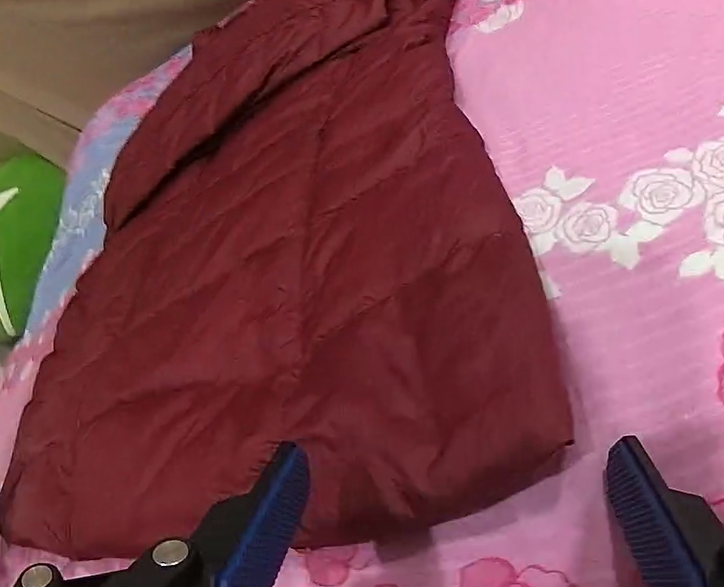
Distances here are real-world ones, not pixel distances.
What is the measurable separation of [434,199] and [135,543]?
0.625ft

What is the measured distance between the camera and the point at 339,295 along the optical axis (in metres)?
0.19

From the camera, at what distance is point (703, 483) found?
90 mm

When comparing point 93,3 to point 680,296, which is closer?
point 680,296

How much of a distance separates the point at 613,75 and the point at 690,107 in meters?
0.05

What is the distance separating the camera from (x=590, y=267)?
0.15m

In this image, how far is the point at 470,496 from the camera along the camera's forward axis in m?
0.12

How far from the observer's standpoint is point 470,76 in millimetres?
269

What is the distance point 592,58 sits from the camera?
0.21 meters

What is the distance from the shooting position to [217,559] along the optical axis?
0.07m

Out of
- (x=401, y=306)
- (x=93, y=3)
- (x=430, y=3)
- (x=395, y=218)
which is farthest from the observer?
(x=93, y=3)

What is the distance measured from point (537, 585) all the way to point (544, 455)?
0.03 meters

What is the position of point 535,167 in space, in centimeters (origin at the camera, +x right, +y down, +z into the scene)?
(7.1, -5.4, 19.4)

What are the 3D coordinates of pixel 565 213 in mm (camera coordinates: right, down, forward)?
(74, -30, 171)

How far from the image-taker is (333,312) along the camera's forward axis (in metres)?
0.19

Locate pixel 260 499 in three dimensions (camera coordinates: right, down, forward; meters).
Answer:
(-0.021, 0.040, 0.092)

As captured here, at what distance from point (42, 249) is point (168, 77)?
0.39 m

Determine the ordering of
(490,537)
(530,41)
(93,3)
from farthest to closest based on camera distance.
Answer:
(93,3), (530,41), (490,537)

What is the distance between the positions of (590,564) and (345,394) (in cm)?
9.3

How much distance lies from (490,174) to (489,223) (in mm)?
30

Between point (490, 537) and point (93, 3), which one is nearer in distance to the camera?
point (490, 537)

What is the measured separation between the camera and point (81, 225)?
71.6cm

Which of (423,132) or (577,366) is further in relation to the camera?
(423,132)
